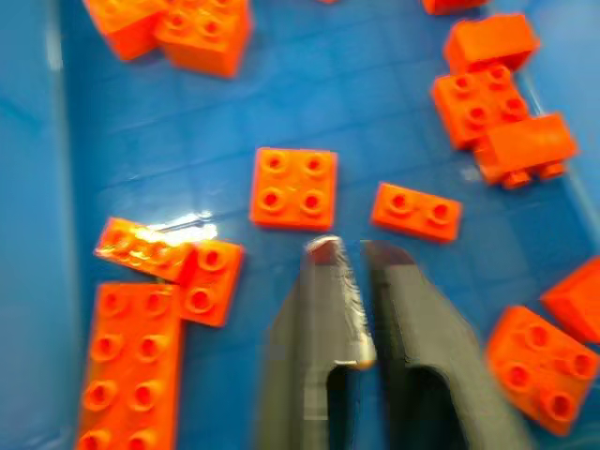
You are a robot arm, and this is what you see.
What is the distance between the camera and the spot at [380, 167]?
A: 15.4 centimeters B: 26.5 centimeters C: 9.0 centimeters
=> A: 15.4 centimeters
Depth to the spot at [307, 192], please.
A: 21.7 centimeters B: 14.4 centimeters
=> B: 14.4 centimeters
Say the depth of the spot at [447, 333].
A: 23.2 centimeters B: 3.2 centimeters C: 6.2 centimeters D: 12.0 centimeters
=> C: 6.2 centimeters
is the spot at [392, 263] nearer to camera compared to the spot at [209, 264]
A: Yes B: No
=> A: Yes
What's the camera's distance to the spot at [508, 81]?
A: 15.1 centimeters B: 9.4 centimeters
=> A: 15.1 centimeters
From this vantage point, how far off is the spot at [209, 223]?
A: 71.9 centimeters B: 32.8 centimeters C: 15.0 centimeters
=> C: 15.0 centimeters
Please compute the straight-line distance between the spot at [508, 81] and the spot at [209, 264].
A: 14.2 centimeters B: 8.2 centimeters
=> A: 14.2 centimeters
